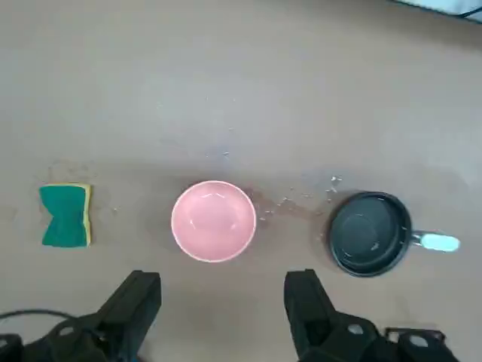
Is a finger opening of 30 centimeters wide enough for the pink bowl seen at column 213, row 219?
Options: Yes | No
Yes
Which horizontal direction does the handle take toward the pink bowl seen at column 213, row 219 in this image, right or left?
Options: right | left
left
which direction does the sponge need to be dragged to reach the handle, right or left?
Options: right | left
right
